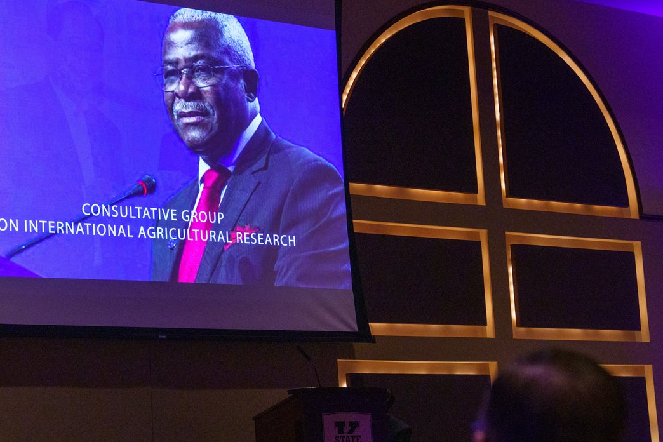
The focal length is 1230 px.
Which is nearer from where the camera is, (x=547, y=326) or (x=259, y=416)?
(x=259, y=416)

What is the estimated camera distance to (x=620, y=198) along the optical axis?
33.5 ft

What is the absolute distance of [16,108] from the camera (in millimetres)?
7194

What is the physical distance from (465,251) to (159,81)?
9.11ft

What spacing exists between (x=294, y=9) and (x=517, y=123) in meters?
2.20

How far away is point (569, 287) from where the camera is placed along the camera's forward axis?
9.82 meters

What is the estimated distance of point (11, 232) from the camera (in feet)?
23.0

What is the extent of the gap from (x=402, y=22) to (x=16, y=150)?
3379 mm

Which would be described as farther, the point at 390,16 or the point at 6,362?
the point at 390,16

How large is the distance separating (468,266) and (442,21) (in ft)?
6.17

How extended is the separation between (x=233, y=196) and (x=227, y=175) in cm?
14

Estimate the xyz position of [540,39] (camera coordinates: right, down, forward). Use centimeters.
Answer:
(166, -144, 1006)

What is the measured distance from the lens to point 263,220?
7.99 m

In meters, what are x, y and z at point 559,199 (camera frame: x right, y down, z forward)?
(1.79, -0.16, 9.89)

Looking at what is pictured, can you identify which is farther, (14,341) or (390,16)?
(390,16)

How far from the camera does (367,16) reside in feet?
29.9

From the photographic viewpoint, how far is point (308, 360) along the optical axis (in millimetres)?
8251

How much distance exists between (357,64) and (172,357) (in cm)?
257

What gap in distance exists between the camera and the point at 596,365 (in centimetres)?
146

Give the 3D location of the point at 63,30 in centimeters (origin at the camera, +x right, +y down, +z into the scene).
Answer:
(-164, -117, 749)

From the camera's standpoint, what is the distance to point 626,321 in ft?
32.9
